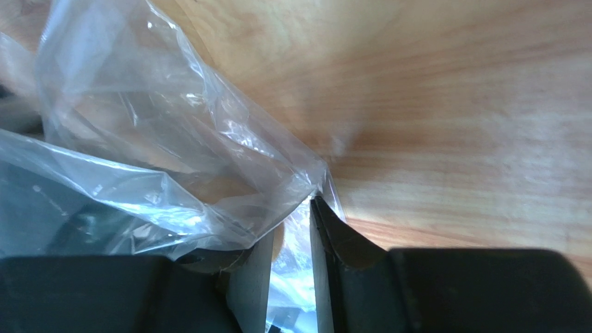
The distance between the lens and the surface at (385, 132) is 9.5 cm.
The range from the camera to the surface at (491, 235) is 11.2 cm.
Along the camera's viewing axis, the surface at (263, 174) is 13.9 cm out.
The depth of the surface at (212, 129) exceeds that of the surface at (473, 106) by 5.7 cm.
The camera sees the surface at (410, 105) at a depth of 8.3 cm.
